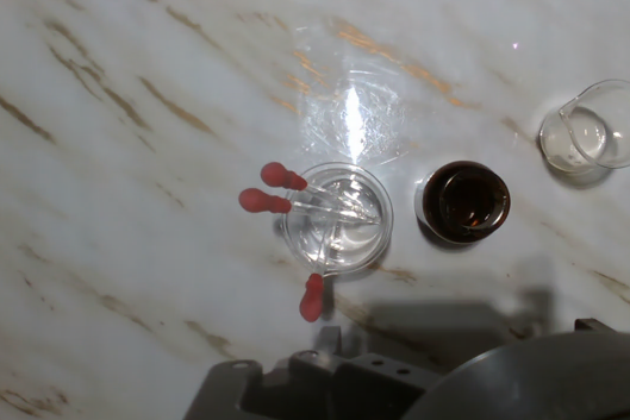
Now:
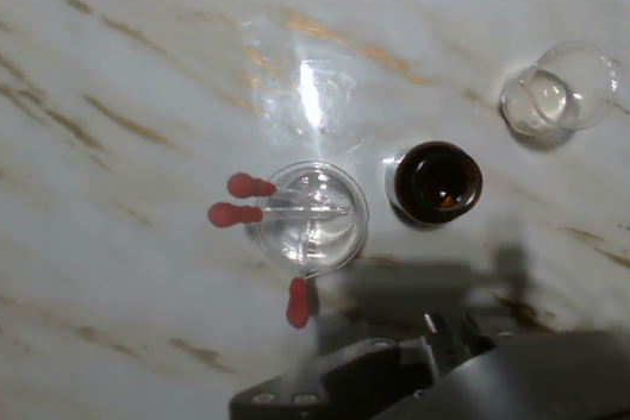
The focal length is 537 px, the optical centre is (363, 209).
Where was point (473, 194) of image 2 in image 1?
[499, 216]
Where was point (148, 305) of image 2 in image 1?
[168, 284]
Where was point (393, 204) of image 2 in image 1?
[420, 220]
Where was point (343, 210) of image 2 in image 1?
[370, 219]
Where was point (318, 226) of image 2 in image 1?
[343, 232]
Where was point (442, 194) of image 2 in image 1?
[470, 215]
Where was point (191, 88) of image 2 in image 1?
[240, 83]
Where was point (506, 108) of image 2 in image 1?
[544, 142]
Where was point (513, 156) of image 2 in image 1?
[546, 189]
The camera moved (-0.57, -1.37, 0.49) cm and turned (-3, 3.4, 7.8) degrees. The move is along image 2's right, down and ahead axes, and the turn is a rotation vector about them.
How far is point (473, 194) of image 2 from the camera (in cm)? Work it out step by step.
Match in image 1: (499, 216)
Lens distortion: small
Corrected for the turn = (499, 216) rotated by (3, -3.4, -7.8) degrees = (464, 172)
Shift in y = 172 - 194 = -22 px
Pixels from centre = 172 - 209 = -37 px
Depth = (focal length * move down - pixels from centre * move ahead) / shift = (537 * (-1.37) - (-37) * 0.49) / (-22) = (-735.69 - (-18.13)) / (-22) = -717.56 / (-22) = 32.6 cm
